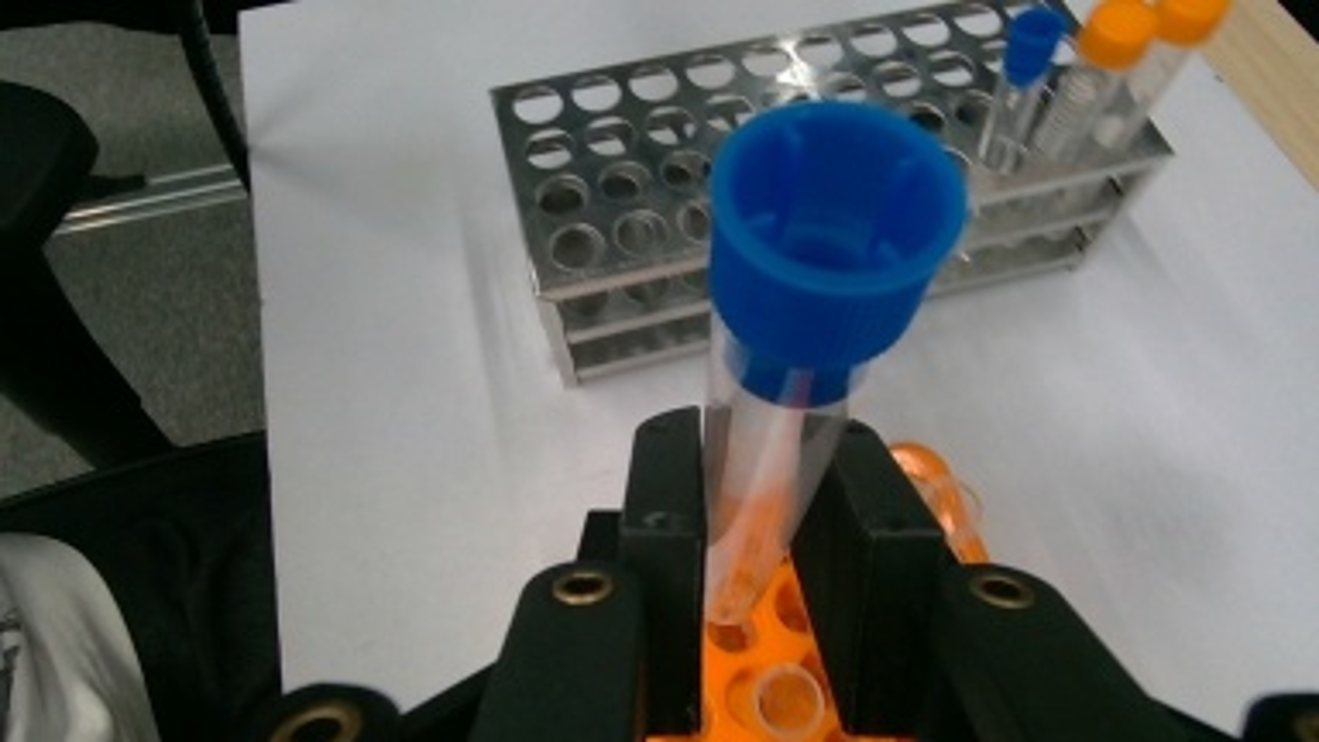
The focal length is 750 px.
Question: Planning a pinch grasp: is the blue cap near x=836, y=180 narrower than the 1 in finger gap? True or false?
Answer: true

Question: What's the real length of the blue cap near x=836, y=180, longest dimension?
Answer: 0.8 in

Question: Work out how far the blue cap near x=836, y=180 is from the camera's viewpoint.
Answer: 2.1 in

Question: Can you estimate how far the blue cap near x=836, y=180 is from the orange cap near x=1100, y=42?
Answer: 9.4 in

